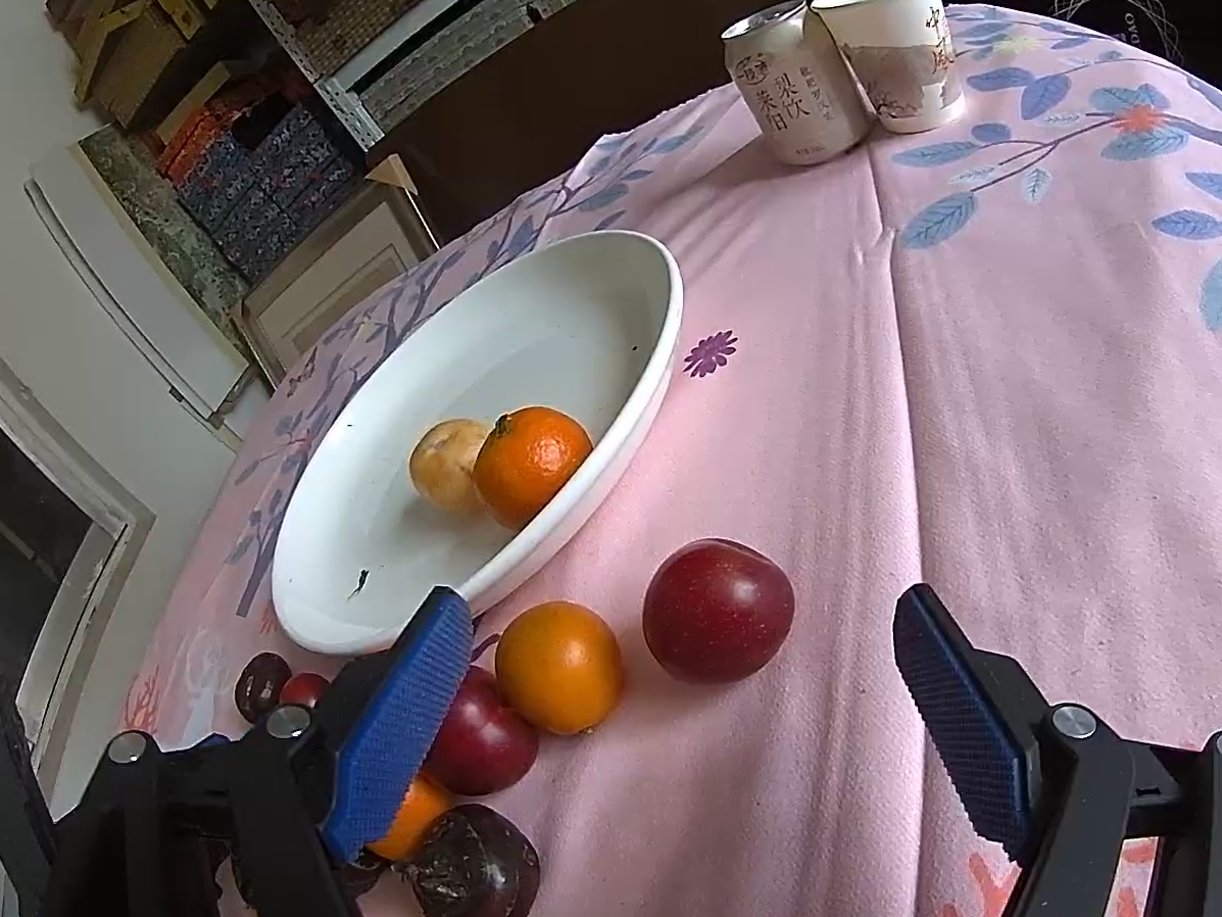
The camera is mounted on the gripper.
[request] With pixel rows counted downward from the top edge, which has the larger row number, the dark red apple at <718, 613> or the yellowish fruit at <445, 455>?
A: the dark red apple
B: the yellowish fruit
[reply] A
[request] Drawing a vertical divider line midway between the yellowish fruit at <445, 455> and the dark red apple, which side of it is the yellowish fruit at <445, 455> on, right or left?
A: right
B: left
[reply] B
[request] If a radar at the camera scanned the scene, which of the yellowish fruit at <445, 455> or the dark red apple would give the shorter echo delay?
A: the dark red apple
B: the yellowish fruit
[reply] A
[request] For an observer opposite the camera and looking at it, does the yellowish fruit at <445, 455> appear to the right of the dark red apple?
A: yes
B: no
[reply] A
